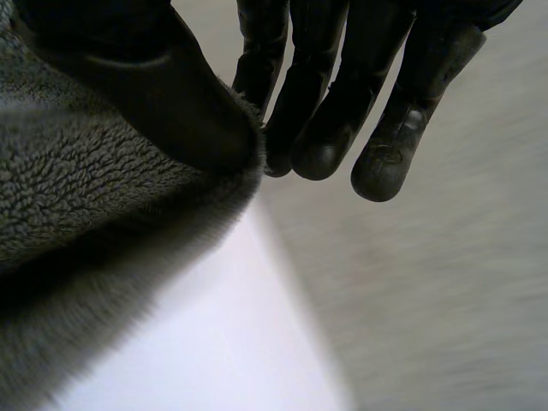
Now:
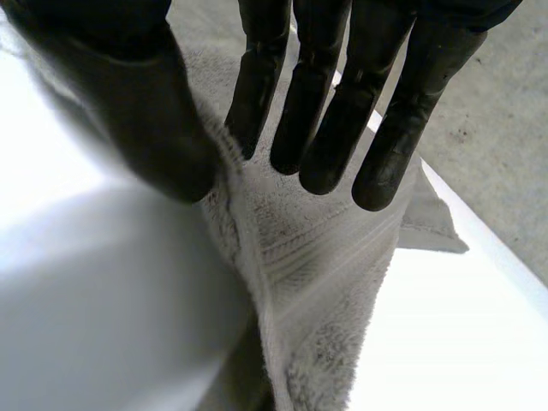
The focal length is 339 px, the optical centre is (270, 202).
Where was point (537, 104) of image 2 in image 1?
[336, 177]
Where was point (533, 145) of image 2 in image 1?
[326, 211]
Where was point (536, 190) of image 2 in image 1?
[320, 249]
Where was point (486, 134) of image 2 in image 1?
[296, 191]
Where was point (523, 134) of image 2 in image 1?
[322, 200]
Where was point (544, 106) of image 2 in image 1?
[340, 181]
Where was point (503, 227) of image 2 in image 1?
[291, 274]
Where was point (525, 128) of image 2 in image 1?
[324, 194]
